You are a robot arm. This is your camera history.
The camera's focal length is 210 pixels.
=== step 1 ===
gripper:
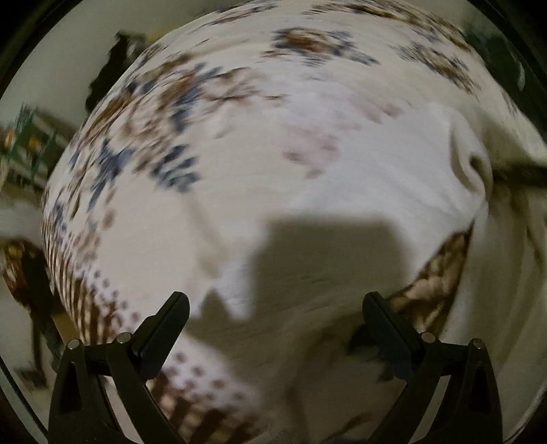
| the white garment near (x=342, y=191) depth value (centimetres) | 16.8 |
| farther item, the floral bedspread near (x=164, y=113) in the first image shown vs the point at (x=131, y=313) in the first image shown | floral bedspread near (x=164, y=113) in the first image shown |
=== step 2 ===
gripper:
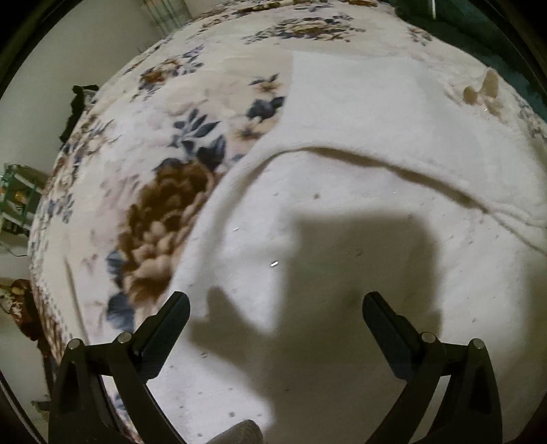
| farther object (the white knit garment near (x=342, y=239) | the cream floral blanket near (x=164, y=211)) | cream floral blanket |
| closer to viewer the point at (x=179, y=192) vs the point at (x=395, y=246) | point at (x=395, y=246) |
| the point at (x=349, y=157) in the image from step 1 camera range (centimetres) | 17.8 |
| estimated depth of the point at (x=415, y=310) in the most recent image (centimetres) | 11.9 |
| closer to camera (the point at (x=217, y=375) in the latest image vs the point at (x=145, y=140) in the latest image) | point at (x=217, y=375) in the latest image |
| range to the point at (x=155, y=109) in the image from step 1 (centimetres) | 24.5 |
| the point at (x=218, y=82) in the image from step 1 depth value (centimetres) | 23.9 |
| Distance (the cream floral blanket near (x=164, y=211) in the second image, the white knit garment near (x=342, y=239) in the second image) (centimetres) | 15.3 |
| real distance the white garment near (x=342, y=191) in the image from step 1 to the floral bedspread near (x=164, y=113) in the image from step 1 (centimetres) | 26.3 |
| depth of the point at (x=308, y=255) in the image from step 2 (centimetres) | 14.5 |
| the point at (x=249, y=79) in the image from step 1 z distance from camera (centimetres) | 23.1 |
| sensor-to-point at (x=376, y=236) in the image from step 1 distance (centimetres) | 15.5 |
